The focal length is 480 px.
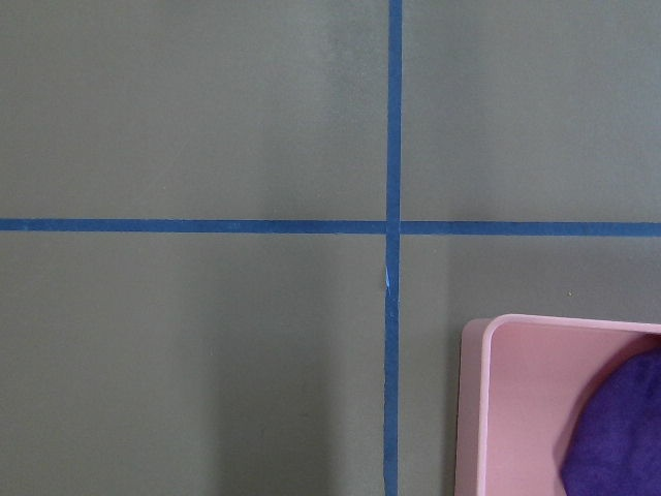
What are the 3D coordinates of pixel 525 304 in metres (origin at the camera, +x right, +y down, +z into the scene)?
(0.141, 0.042, 0.348)

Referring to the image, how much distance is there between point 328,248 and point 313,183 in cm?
5.1

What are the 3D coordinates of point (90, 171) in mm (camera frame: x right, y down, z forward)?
(-191, -60, 378)

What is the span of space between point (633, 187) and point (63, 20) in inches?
18.26

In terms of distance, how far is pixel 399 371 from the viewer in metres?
0.350

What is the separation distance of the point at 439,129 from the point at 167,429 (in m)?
0.305

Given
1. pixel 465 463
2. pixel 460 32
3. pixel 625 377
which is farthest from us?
pixel 460 32

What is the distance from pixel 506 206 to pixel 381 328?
0.129 meters

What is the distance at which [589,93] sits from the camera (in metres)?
0.355

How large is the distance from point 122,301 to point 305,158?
0.179 meters

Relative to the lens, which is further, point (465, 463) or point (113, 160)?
point (113, 160)

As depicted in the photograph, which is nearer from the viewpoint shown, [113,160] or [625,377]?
[625,377]

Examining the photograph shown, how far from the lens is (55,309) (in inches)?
14.66

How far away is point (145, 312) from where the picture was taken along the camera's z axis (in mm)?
367

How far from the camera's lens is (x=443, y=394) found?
0.347 m

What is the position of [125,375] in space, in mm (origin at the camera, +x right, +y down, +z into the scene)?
(-157, 99, 364)

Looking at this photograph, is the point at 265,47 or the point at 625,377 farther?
the point at 265,47

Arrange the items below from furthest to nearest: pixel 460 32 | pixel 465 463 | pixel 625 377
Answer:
pixel 460 32 > pixel 625 377 > pixel 465 463

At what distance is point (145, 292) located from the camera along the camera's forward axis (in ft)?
1.208

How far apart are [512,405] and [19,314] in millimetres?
381

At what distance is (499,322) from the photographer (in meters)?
0.249

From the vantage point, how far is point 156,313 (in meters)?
0.366

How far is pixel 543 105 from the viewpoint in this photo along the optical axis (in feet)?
1.169
